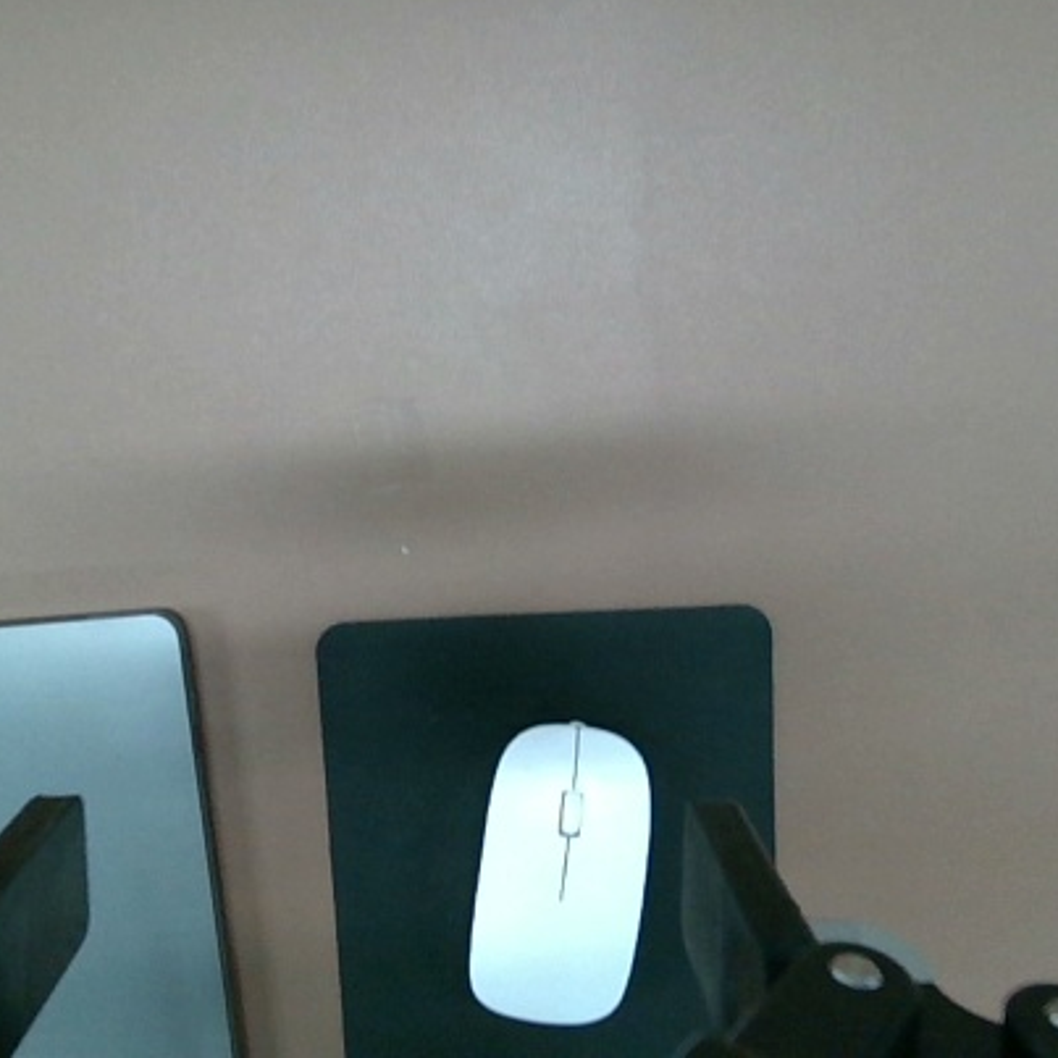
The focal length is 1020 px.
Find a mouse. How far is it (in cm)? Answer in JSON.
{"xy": [563, 862], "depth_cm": 35.1}
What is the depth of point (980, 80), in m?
0.341
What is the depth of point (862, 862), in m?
0.370
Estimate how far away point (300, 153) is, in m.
0.350
